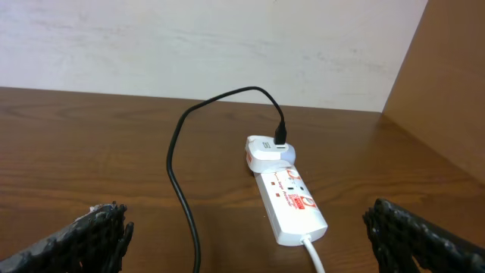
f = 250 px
Query: How far are the fingers' ends from the white adapter at <298, 224>?
(A) 0.213 m (B) 0.628 m (C) 0.366 m
Result: (A)
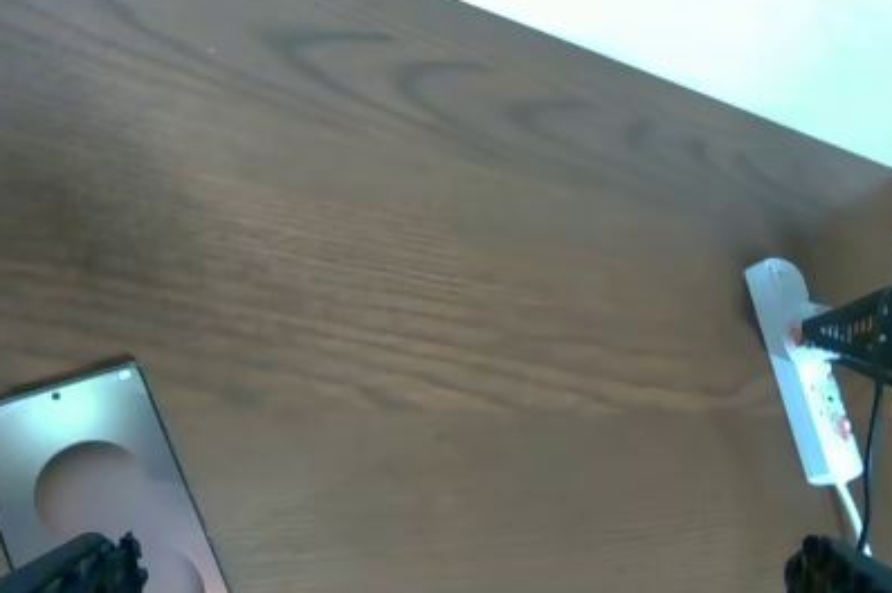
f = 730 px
Query: How far are the fingers' ends from the phone at <66, 439>?
(A) 0.409 m (B) 0.284 m (C) 0.588 m (D) 0.198 m
Result: (B)
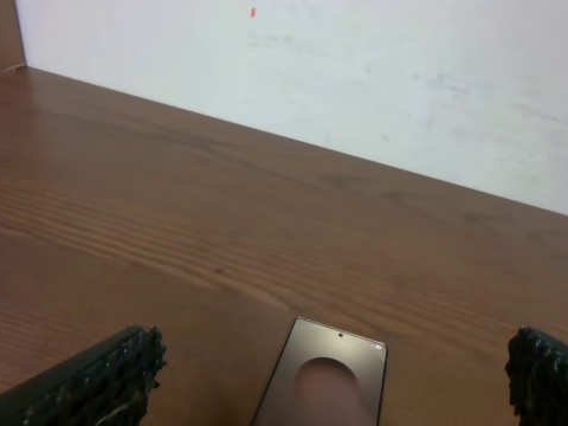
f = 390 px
Query: How far are the fingers' ends from the phone at <323, 392>?
(A) 0.185 m (B) 0.365 m (C) 0.720 m
Result: (A)
